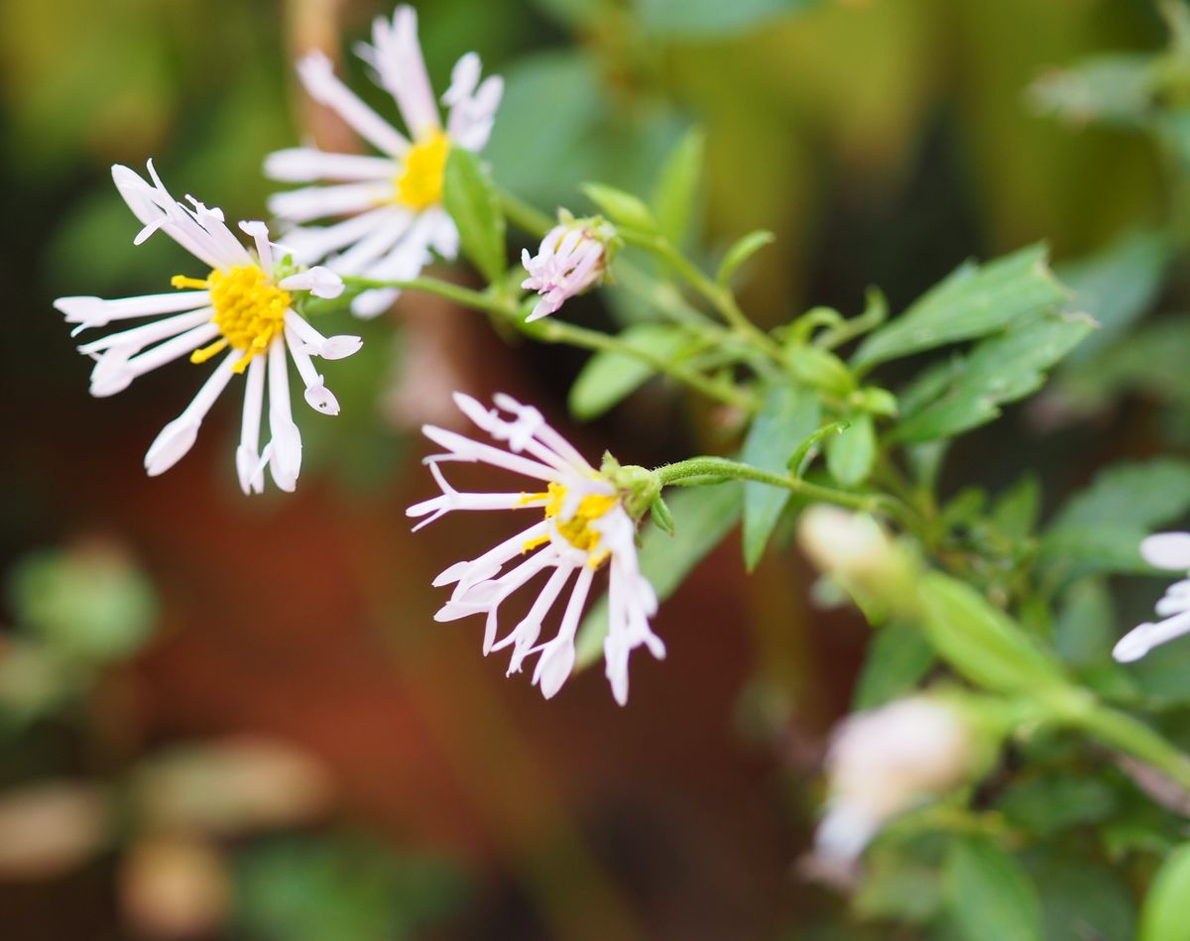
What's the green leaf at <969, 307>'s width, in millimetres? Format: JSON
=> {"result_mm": 6}
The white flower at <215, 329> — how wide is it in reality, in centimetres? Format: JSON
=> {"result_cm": 2.9}
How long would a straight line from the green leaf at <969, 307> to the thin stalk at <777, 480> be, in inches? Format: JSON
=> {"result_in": 1.2}
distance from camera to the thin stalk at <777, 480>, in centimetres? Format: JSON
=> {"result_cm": 14.1}
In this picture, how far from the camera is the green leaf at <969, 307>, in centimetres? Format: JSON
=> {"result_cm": 16.1}
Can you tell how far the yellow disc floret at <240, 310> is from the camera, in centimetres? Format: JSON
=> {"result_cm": 15.3}
